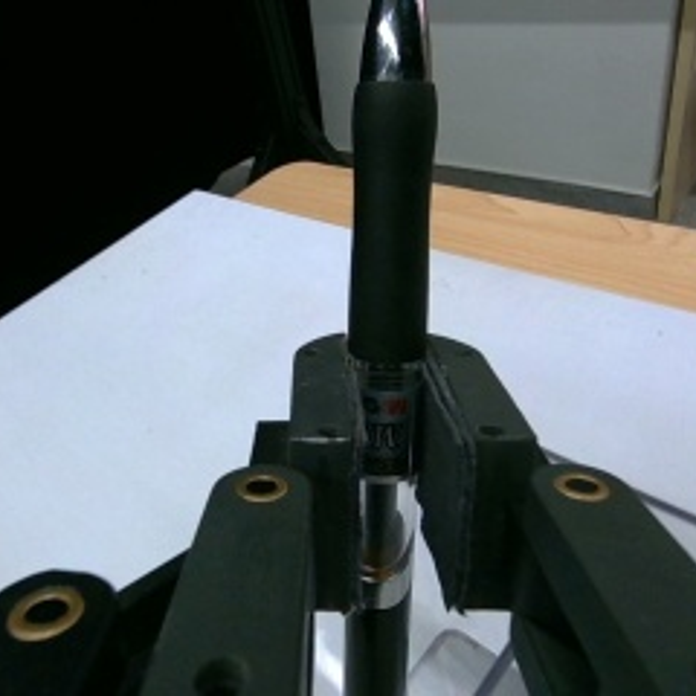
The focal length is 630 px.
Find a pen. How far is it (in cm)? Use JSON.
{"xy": [392, 94], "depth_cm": 8.9}
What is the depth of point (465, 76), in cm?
139.2
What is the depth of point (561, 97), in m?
1.298
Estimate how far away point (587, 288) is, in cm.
29.7
